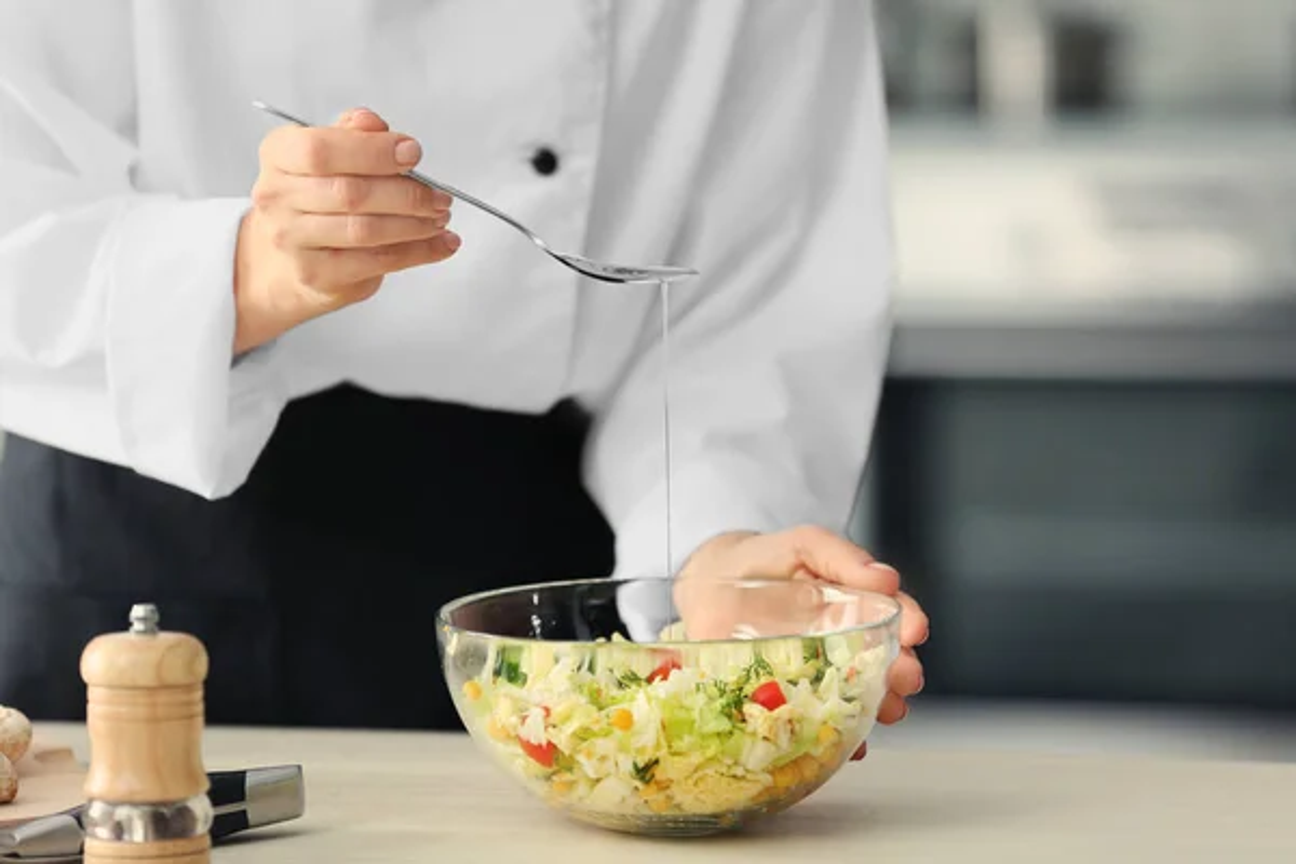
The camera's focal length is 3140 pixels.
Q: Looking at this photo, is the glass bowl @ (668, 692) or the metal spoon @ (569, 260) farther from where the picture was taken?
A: The metal spoon
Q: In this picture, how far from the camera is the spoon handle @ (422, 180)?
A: 133.3 centimeters
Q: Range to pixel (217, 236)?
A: 146.5 centimeters
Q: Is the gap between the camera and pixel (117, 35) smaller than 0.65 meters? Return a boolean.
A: False
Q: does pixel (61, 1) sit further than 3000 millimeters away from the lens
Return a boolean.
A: False
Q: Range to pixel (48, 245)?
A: 151.0 centimeters
